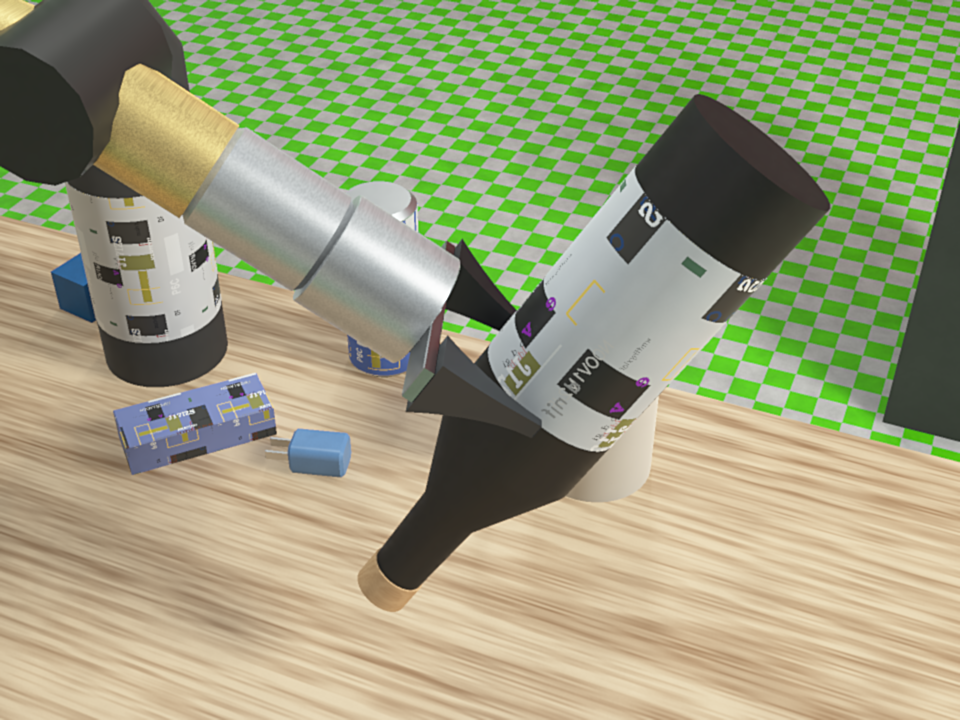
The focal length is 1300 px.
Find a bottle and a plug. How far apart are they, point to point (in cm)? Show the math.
Bottle: at (609, 330), depth ≈ 56.4 cm
Plug: at (314, 452), depth ≈ 83.3 cm
Gap across the image ≈ 17.7 cm
Depth gap = 83.3 − 56.4 = 26.9 cm
Total distance = √(gap across the image² + depth gap²) = √(17.7² + 26.9²) = 32.2 cm
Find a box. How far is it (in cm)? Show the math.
Pixel: (194, 423)
Edge pixels: (121, 443), (269, 401)
Size in the image = √((269 − 121)² + (443 − 401)²) = 154 px
True size ≈ 9.8 cm
Depth = focal length × true size ÷ size in the image = 1300 × 9.8 ÷ 154 = 82.7 cm
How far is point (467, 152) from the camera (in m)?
2.83
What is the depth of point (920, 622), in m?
0.75
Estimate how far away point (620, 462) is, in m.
0.81
